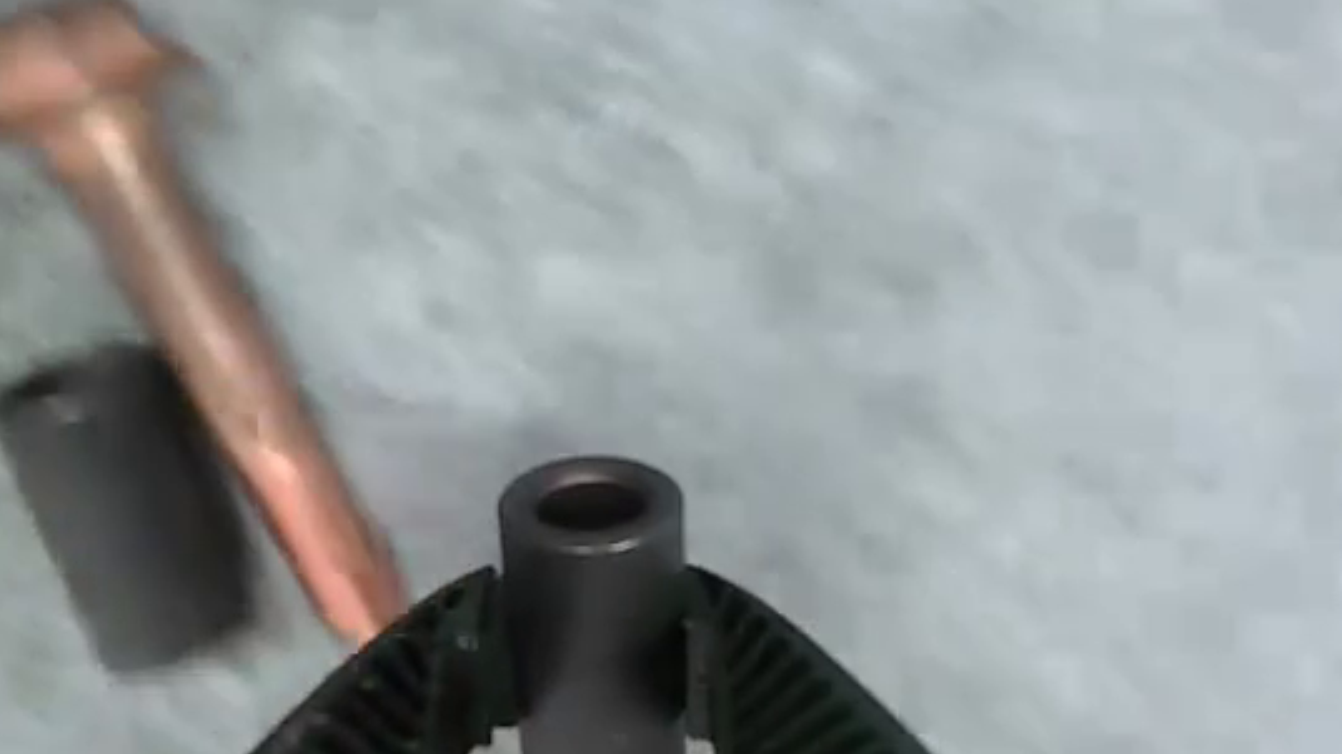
### Distance between the loose black sleeve located at 121,512 and the copper bolt located at 186,304 please
around 2.3 cm

### What's your best estimate of how long the loose black sleeve located at 121,512 is?
around 3.7 cm

